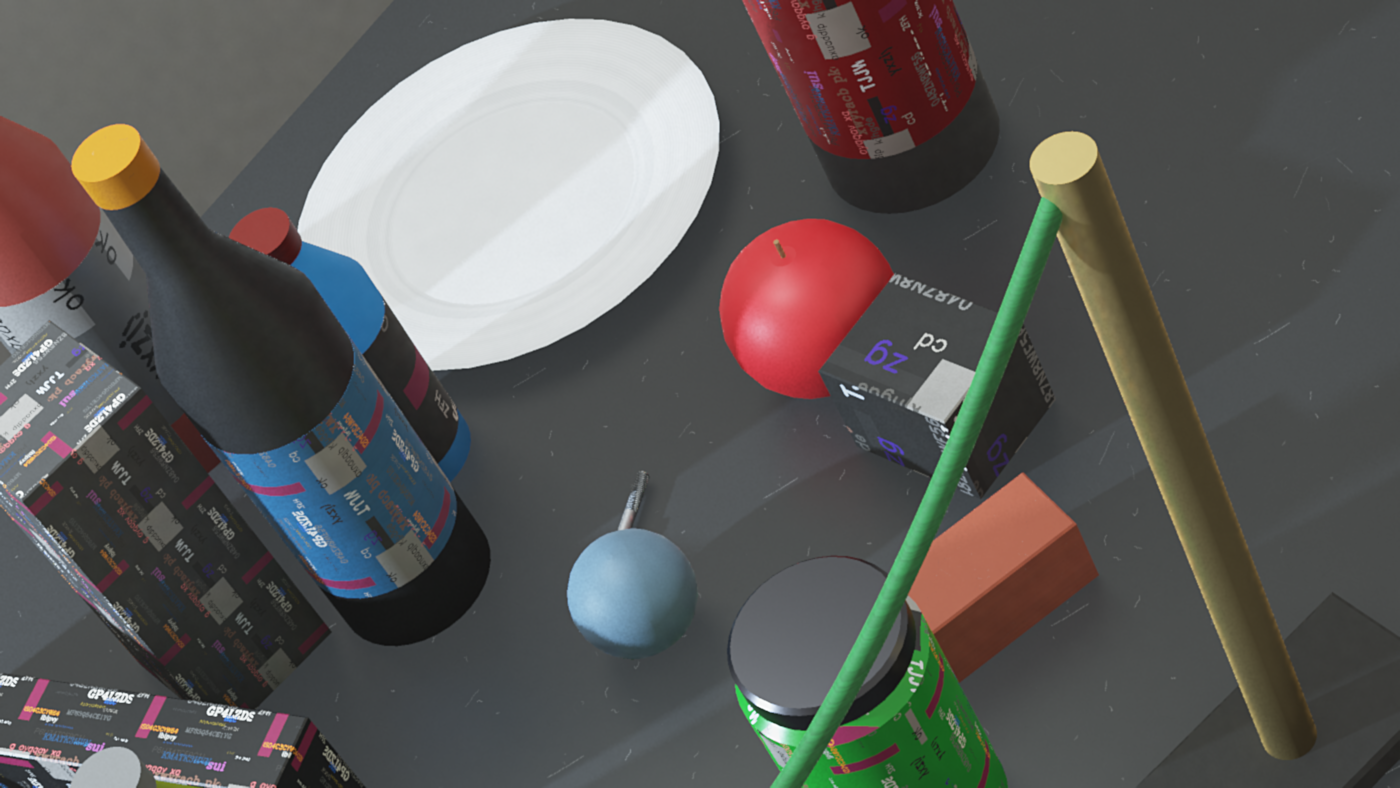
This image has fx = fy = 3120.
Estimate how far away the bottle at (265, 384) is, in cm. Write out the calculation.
True span: about 7.4 cm
Edges: (201, 434), (341, 326)
Apparent span = sqrt((341 - 201)^2 + (434 - 326)^2) = 177 px
Distance from the camera = focal length * true span / apparent span = 3120 * 7.4 / 177 = 130.4 cm
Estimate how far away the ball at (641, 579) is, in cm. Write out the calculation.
True span: about 5.6 cm
Edges: (596, 647), (668, 540)
Apparent span = sqrt((668 - 596)^2 + (647 - 540)^2) = 129 px
Distance from the camera = focal length * true span / apparent span = 3120 * 5.6 / 129 = 135.4 cm
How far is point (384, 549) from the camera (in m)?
1.378
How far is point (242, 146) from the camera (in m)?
2.060
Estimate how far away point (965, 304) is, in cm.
135.8
